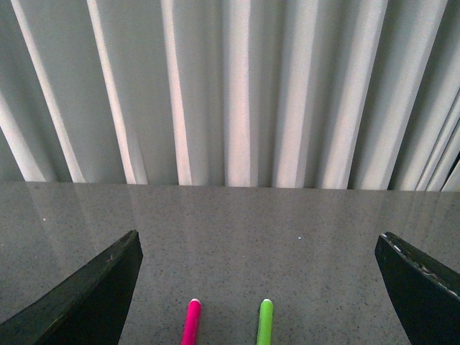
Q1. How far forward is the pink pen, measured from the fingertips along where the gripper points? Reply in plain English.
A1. Around 141 mm forward.

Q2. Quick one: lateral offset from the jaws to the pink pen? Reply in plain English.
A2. Around 56 mm left.

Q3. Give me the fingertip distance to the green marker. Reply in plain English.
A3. I'd put it at 311 mm.

